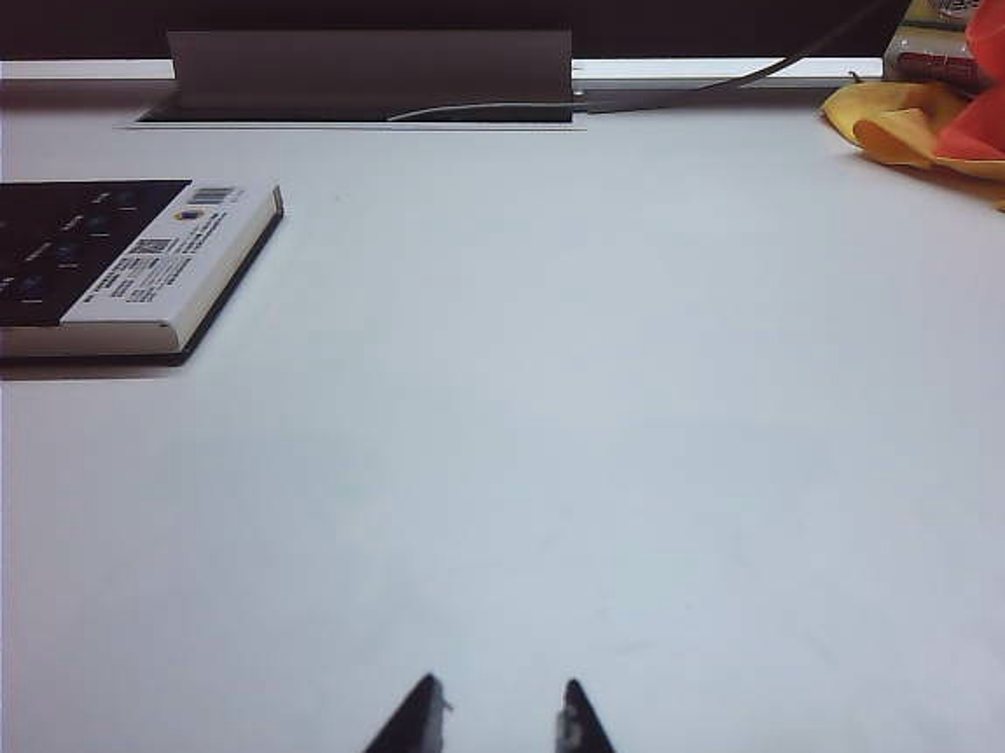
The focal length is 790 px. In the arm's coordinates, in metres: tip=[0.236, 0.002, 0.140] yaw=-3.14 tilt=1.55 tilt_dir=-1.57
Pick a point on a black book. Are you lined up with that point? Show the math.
Black book: pixel (105, 259)
Where the gripper would land if lowered straight down: below the image
Error right in the image ~ -0.243 m
Error up in the image ~ 0.311 m
Image right, in the arm's axes = (cos(yaw), sin(yaw)) = (cos(-3.14), sin(-3.14)) = (-1.000, -0.002)
Image up, in the arm's axes = (-sin(yaw), cos(yaw)) = (0.002, -1.000)
Move = error right * image right + error up * image up = -0.243 * (-1.000, -0.002) + 0.311 * (0.002, -1.000) = (0.244, -0.311) m
Target = tip + move = (0.236, 0.002) + (0.244, -0.311) = (0.480, -0.309) m
Length of the move = sqrt(0.244**2 + (-0.311)**2) = 0.395 m
Lined up (within 0.02 m)? 0.395 >= 0.02, so no
